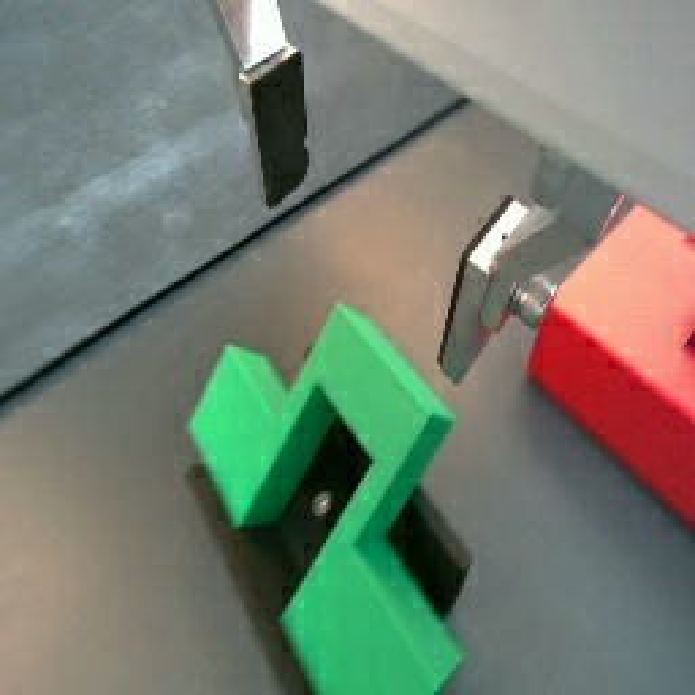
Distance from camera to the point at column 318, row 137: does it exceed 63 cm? No
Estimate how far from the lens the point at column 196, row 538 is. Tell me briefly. 24.4 cm or so.
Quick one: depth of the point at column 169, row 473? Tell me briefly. About 26.6 cm from the camera.
